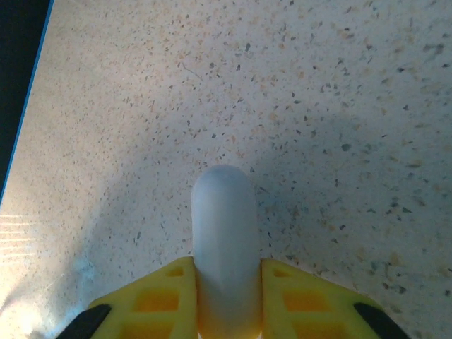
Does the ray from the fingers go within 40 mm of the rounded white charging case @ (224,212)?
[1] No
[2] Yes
[2]
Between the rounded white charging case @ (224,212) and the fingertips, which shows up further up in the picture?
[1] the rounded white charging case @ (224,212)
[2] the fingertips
[1]
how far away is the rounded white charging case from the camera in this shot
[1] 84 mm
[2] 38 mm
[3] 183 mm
[1]
